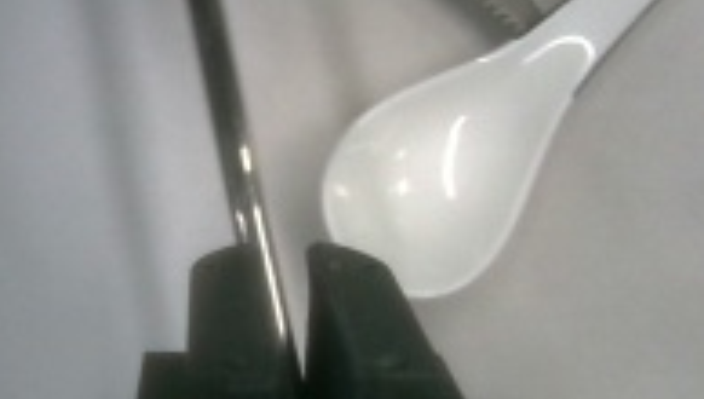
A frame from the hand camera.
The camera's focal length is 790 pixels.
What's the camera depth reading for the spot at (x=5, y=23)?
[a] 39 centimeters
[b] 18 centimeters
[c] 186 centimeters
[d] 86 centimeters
[b] 18 centimeters
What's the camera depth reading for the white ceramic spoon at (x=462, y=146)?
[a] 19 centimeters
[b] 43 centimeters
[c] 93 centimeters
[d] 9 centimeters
[a] 19 centimeters
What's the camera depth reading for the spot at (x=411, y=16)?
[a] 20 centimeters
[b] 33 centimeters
[a] 20 centimeters
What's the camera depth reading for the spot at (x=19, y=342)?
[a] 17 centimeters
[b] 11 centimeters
[a] 17 centimeters
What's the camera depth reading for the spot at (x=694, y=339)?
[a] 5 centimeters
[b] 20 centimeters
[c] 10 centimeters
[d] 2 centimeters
[b] 20 centimeters
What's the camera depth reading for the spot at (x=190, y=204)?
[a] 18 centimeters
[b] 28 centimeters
[a] 18 centimeters
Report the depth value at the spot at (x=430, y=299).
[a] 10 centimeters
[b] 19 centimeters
[b] 19 centimeters
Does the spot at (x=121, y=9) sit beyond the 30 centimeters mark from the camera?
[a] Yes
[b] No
[b] No
